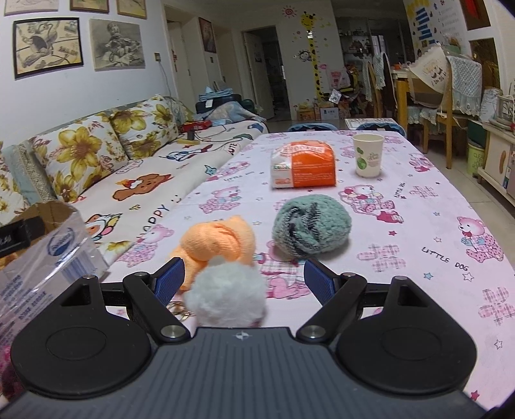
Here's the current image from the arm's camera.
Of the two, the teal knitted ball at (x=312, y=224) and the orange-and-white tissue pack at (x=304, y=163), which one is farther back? orange-and-white tissue pack
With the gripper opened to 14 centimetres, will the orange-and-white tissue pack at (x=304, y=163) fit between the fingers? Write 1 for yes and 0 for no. 1
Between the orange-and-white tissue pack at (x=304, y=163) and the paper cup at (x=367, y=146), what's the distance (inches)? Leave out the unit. 3.9
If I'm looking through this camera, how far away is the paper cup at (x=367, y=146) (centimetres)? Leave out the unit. 31.0
